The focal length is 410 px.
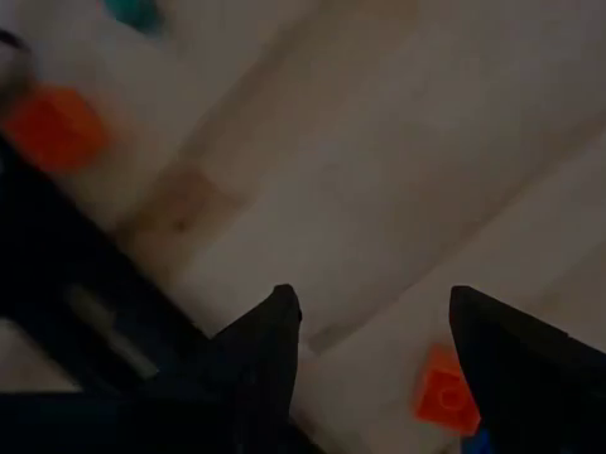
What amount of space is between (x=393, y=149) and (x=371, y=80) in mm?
35

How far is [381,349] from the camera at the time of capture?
0.227 meters

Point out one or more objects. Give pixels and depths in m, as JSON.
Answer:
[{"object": "orange block", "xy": [447, 391], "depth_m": 0.202}]

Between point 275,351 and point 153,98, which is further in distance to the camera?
point 153,98

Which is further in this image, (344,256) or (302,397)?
(302,397)

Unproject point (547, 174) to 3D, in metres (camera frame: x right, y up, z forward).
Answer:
(0.118, 0.025, 0.187)

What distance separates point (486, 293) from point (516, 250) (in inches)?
1.07

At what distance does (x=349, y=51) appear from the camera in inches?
7.74

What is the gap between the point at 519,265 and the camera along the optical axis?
0.654 feet

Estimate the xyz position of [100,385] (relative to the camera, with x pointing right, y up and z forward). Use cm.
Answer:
(-11.6, -9.1, 24.5)

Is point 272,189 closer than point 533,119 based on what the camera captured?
No

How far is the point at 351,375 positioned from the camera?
0.235m

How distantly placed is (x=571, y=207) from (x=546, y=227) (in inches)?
0.59

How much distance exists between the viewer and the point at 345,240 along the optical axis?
0.715 ft

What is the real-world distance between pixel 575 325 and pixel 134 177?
0.252m

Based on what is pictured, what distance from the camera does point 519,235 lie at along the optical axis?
19.6 centimetres

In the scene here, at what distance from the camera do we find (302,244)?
0.735 feet

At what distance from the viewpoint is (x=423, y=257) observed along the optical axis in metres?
0.210
